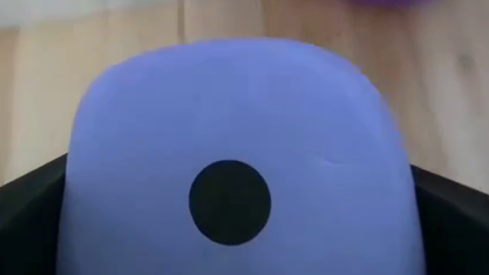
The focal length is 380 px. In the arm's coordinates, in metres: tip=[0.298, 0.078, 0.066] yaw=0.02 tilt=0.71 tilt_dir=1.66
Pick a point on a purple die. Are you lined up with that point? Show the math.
Purple die: at (239, 181)
Where the gripper would land if lowered straight down: (230, 164)
Error right in the image ~ 0.001 m
Error up in the image ~ -0.010 m
Image right, in the arm's axes = (cos(yaw), sin(yaw)) = (cos(0.02), sin(0.02)) = (1.000, 0.020)
Image up, in the arm's axes = (-sin(yaw), cos(yaw)) = (-0.020, 1.000)
Move = error right * image right + error up * image up = 0.001 * (1.000, 0.020) + (-0.010) * (-0.020, 1.000) = (0.001, -0.010) m
New position = tip + move = (0.298, 0.078) + (0.001, -0.010) = (0.299, 0.068) m
Distance to move = sqrt(0.001**2 + (-0.010)**2) = 0.010 m
Lined up (within 0.02 m)? 0.010 < 0.02, so yes
